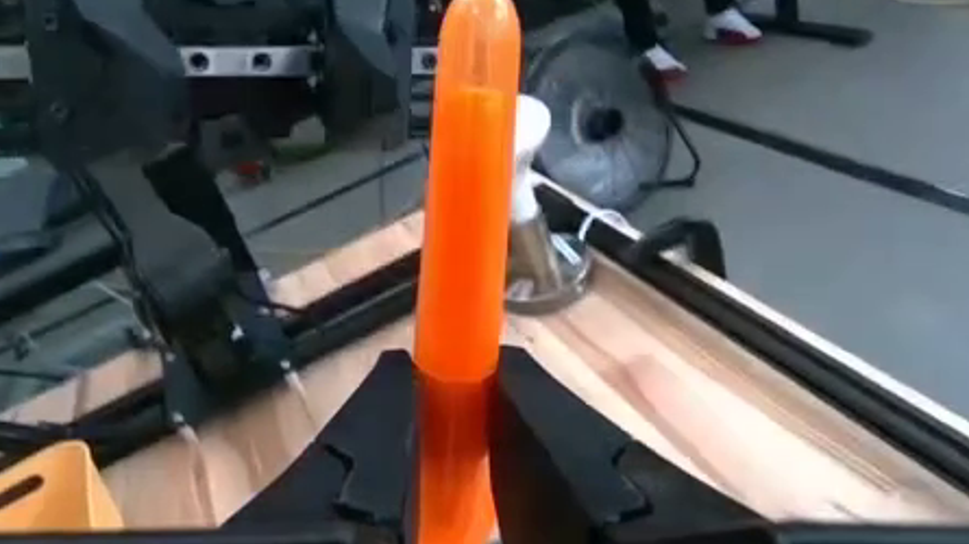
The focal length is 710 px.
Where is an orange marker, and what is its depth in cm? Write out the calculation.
Position in the image: (480, 31)
Edges: (420, 283), (502, 288)
Size in pixels = sqrt((502 - 420)**2 + (288 - 283)**2) = 82 px
Actual size ~ 1.1 cm
Distance = focal length * actual size / size in pixels = 710 * 1.1 / 82 = 9.5 cm
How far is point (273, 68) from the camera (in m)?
0.234
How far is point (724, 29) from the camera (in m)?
3.155
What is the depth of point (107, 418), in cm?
67.9
